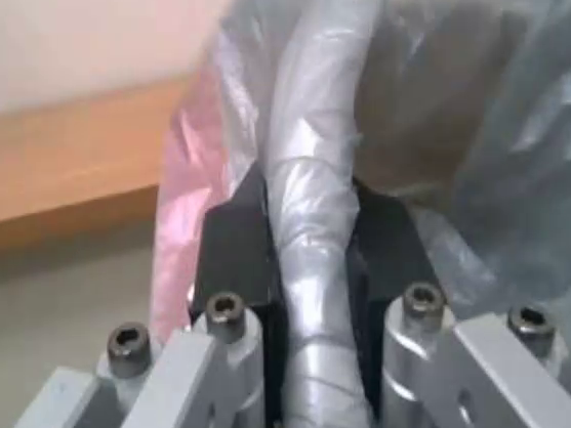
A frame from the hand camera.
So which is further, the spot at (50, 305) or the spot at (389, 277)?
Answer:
the spot at (50, 305)
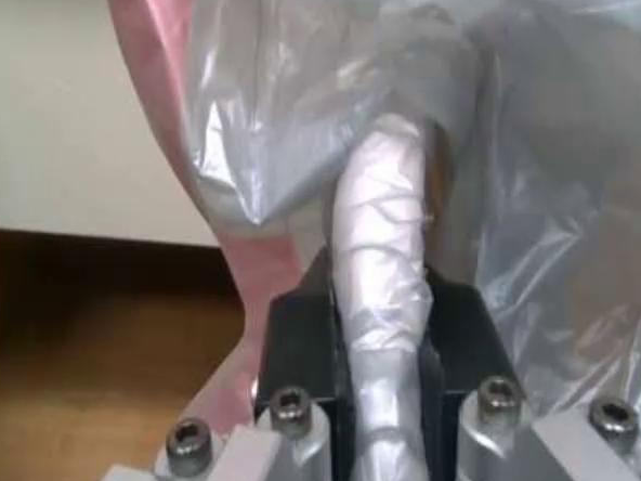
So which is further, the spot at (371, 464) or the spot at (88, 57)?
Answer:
the spot at (88, 57)
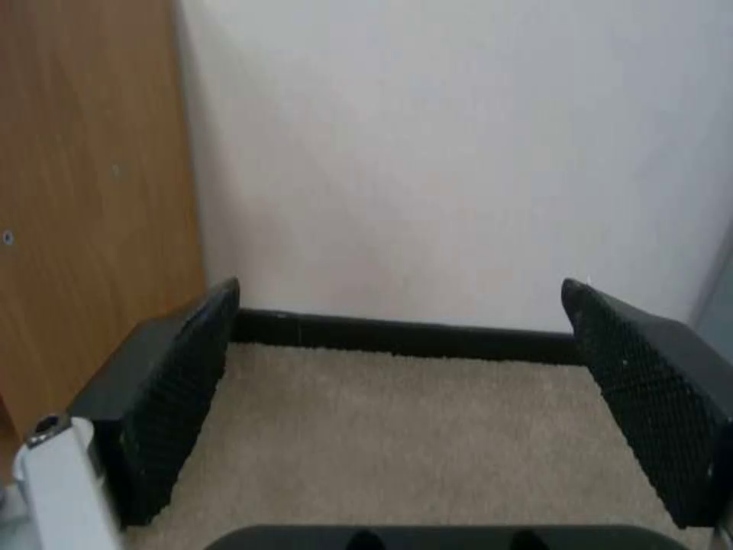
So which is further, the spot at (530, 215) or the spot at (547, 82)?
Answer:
the spot at (530, 215)
